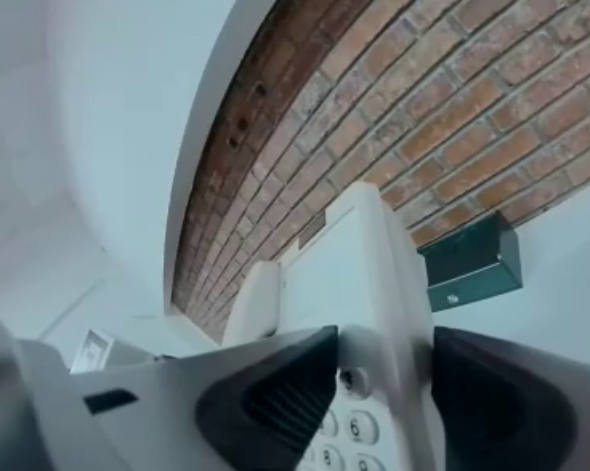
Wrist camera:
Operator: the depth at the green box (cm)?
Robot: Approx. 34.0 centimetres.
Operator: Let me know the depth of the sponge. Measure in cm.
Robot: This photo doesn't show any sponge.
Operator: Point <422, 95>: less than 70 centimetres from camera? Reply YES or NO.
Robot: YES.
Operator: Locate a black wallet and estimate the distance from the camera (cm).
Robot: I can't spot any black wallet.
